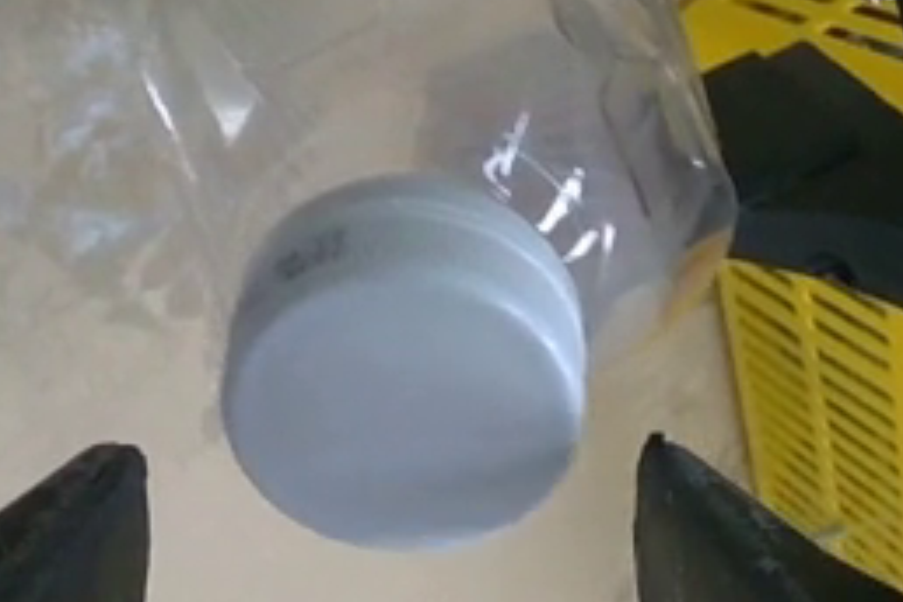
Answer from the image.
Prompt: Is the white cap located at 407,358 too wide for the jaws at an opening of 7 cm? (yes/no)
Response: no

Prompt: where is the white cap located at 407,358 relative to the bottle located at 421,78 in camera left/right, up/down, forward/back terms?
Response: left: 0.2 cm, then down: 3.6 cm, then back: 4.2 cm

